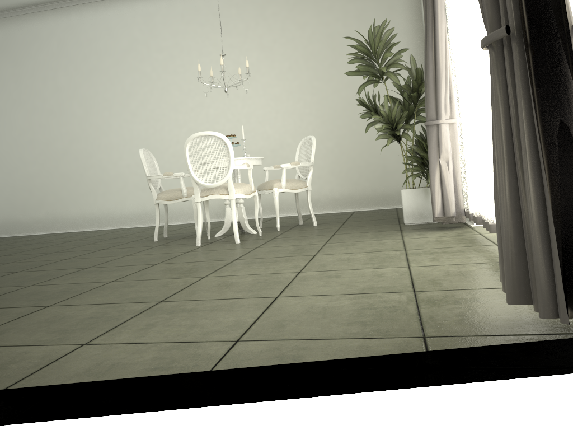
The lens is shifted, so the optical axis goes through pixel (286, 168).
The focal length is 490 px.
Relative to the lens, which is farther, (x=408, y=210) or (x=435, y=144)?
(x=408, y=210)

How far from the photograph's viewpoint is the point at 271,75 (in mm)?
7832

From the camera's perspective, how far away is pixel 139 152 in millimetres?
5550

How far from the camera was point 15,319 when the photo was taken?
2.28 m

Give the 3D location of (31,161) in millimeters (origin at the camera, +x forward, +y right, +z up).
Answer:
(8699, -4488, 119)

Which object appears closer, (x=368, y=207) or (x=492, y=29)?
(x=492, y=29)

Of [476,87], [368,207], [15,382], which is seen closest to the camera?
[15,382]

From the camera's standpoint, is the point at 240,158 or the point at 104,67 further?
the point at 104,67

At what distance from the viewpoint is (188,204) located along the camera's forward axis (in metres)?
8.09

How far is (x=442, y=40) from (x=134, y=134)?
5847 millimetres

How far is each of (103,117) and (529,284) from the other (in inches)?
313

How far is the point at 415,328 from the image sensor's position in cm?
165

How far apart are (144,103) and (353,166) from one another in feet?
11.9

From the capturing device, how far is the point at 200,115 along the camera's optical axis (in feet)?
26.5

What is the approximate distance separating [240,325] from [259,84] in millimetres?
6307

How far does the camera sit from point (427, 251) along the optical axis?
10.6 feet

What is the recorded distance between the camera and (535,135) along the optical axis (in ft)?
5.05

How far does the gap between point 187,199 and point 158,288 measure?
2.72 m

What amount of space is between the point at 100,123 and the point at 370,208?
15.6ft

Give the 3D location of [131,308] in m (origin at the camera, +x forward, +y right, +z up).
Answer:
(2.31, -0.73, -0.66)

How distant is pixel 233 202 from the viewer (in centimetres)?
465

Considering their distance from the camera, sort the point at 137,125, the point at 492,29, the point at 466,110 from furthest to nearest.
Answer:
1. the point at 137,125
2. the point at 466,110
3. the point at 492,29

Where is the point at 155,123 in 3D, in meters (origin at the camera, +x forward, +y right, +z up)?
(8.23, -2.19, 0.75)
